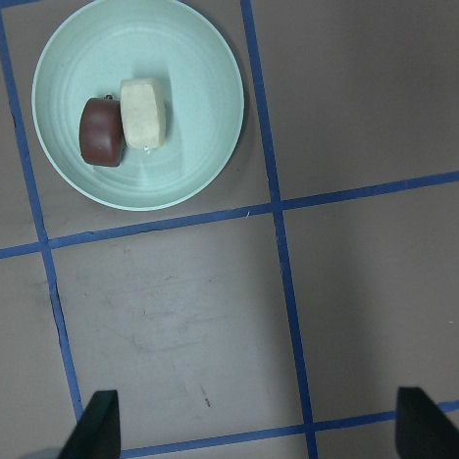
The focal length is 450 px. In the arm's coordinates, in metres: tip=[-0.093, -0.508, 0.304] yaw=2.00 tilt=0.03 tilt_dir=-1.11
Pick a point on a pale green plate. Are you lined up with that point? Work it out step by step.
Pale green plate: pixel (197, 136)
Spot straight below the gripper: (241, 260)
Error right in the picture: about -0.043 m
Error up in the picture: about 0.125 m
Picture right, in the arm's axes = (cos(yaw), sin(yaw)) = (cos(2.00), sin(2.00)) = (-0.416, 0.909)
Picture up, in the arm's axes = (-sin(yaw), cos(yaw)) = (-0.909, -0.416)
Move = error right * picture right + error up * picture up = -0.043 * (-0.416, 0.909) + 0.125 * (-0.909, -0.416) = (-0.096, -0.091) m
Goal = tip + move = (-0.093, -0.508) + (-0.096, -0.091) = (-0.189, -0.599) m
Distance to move = sqrt((-0.096)^2 + (-0.091)^2) = 0.132 m
Lined up (within 0.02 m)? 0.132 >= 0.02, so no
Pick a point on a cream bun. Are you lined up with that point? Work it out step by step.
Cream bun: pixel (144, 114)
Spot straight below the gripper: (241, 260)
Error right in the picture: about -0.087 m
Error up in the picture: about 0.141 m
Picture right, in the arm's axes = (cos(yaw), sin(yaw)) = (cos(2.00), sin(2.00)) = (-0.416, 0.909)
Picture up, in the arm's axes = (-sin(yaw), cos(yaw)) = (-0.909, -0.416)
Move = error right * picture right + error up * picture up = -0.087 * (-0.416, 0.909) + 0.141 * (-0.909, -0.416) = (-0.092, -0.138) m
Goal = tip + move = (-0.093, -0.508) + (-0.092, -0.138) = (-0.185, -0.646) m
Distance to move = sqrt((-0.092)^2 + (-0.138)^2) = 0.166 m
Lined up (within 0.02 m)? 0.166 >= 0.02, so no
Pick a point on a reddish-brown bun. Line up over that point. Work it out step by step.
Reddish-brown bun: pixel (101, 131)
Spot straight below the gripper: (241, 260)
Error right in the picture: about -0.127 m
Error up in the picture: about 0.126 m
Picture right, in the arm's axes = (cos(yaw), sin(yaw)) = (cos(2.00), sin(2.00)) = (-0.416, 0.909)
Picture up, in the arm's axes = (-sin(yaw), cos(yaw)) = (-0.909, -0.416)
Move = error right * picture right + error up * picture up = -0.127 * (-0.416, 0.909) + 0.126 * (-0.909, -0.416) = (-0.062, -0.168) m
Goal = tip + move = (-0.093, -0.508) + (-0.062, -0.168) = (-0.155, -0.676) m
Distance to move = sqrt((-0.062)^2 + (-0.168)^2) = 0.179 m
Lined up before the move (within 0.02 m)? 0.179 >= 0.02, so no
